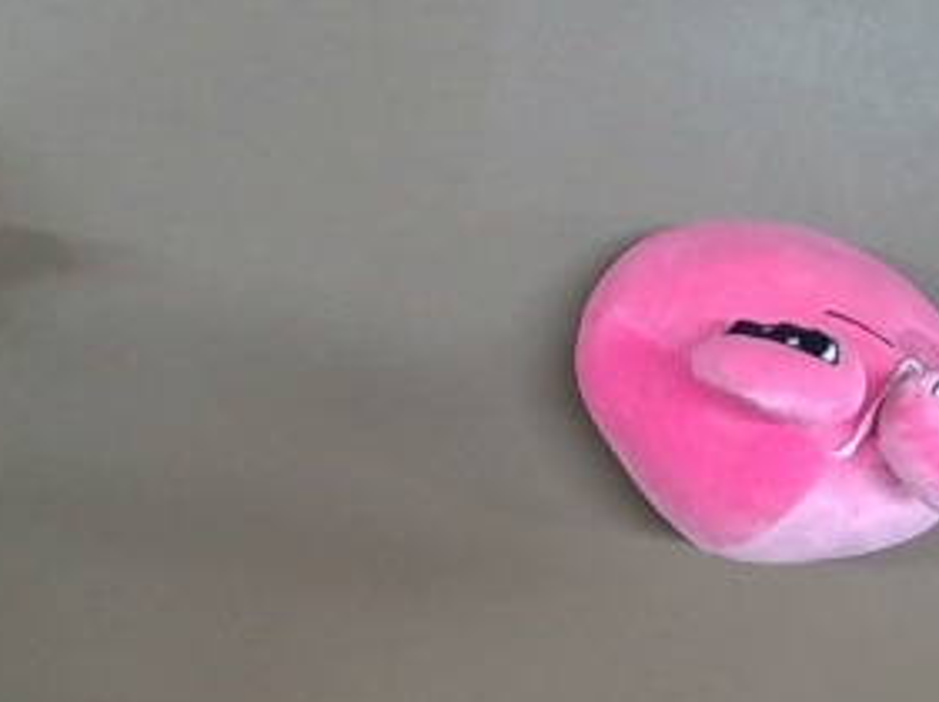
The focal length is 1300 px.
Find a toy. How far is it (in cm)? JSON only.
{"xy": [783, 396], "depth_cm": 46.8}
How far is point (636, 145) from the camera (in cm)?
64.6
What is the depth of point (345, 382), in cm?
67.5
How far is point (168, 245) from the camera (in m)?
0.67
